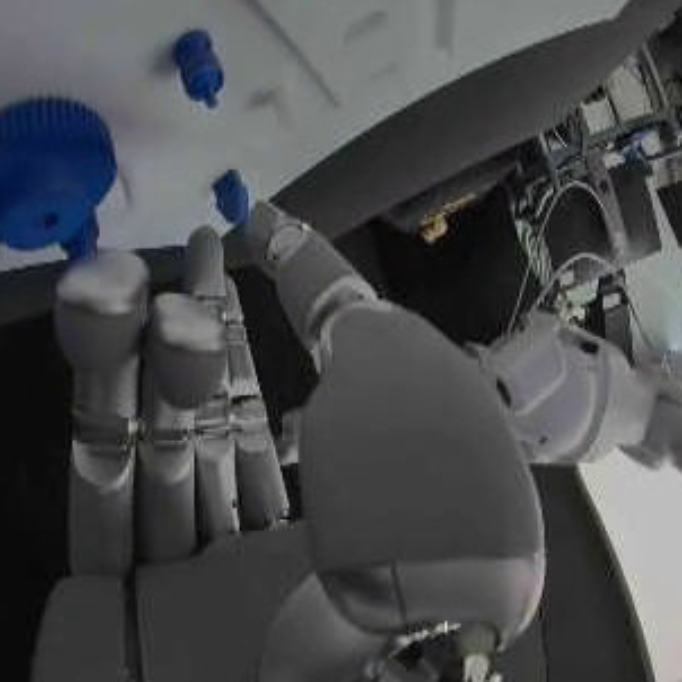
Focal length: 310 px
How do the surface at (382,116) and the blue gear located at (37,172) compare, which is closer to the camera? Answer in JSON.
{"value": "blue gear located at (37,172)"}
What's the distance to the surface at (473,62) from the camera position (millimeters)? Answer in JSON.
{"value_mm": 160}
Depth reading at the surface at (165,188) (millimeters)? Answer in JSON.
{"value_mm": 143}
